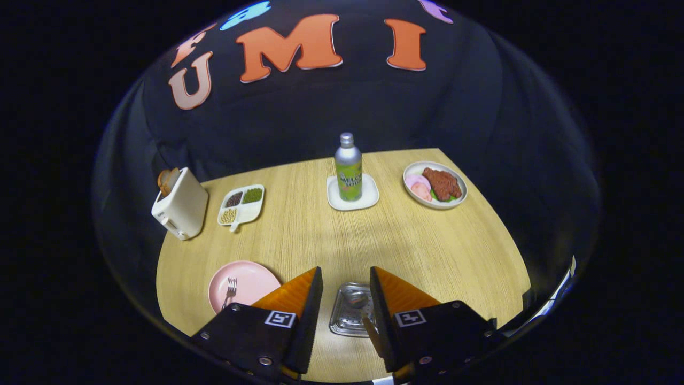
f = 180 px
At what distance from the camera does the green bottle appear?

roughly 0.356 meters

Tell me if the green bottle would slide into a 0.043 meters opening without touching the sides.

no

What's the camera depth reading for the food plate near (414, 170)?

roughly 0.522 meters

